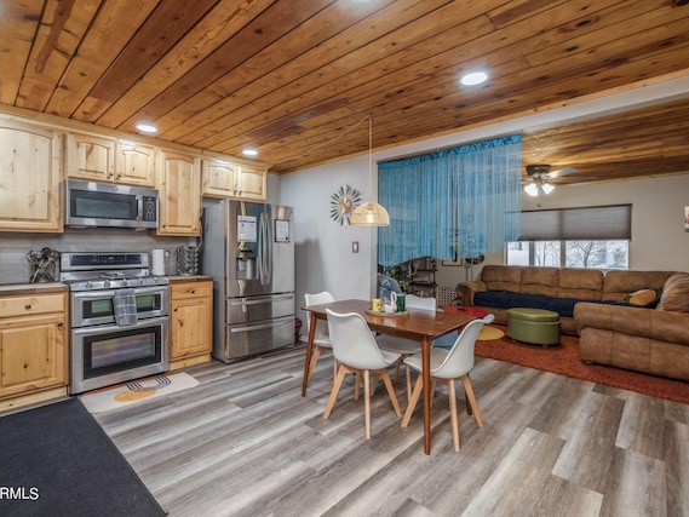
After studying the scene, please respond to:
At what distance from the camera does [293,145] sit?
405 cm

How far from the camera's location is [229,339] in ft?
12.7

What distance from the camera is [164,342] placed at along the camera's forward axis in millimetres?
3511

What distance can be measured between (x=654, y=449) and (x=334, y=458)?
203 centimetres

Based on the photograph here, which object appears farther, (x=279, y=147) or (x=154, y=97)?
(x=279, y=147)

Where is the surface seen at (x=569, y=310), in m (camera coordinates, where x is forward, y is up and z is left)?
(5.39, -0.78, -3.36)

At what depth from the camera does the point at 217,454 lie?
2.18 meters

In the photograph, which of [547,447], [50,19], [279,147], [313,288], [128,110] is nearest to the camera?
[50,19]

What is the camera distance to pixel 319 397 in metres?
3.00

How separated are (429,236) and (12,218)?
12.4 feet

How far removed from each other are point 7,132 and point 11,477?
260 centimetres

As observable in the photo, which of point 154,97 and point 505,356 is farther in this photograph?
point 505,356

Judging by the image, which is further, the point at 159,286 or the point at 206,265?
the point at 206,265

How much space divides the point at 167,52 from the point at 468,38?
1.73m

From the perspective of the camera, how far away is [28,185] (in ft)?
9.83

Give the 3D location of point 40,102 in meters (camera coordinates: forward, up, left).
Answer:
(2.81, 1.25, 2.43)

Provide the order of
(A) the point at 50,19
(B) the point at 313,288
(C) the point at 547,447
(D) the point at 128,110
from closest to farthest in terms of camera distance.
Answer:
1. (A) the point at 50,19
2. (C) the point at 547,447
3. (D) the point at 128,110
4. (B) the point at 313,288

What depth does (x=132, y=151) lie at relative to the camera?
3580mm

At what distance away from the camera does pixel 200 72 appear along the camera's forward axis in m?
2.33

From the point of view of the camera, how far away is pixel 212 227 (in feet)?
13.3

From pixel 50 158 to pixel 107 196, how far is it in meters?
0.52

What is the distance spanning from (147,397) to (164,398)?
16 cm

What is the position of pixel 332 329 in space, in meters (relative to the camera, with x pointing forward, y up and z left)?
(2.54, -0.51, 0.09)
